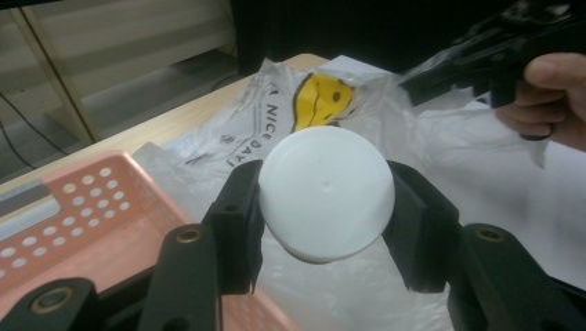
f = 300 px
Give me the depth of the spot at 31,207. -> It's 0.328 m away.
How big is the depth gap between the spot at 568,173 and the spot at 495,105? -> The spot at 568,173 is 0.157 m farther back.
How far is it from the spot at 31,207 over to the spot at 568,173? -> About 0.650 m apart.
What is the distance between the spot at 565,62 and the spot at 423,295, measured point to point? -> Best guess: 0.206 m.
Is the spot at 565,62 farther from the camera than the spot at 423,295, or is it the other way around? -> the spot at 423,295
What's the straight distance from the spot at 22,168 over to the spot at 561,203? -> I get 1.751 m.
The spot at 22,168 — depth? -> I'd say 1.283 m.
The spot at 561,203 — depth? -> About 0.348 m.
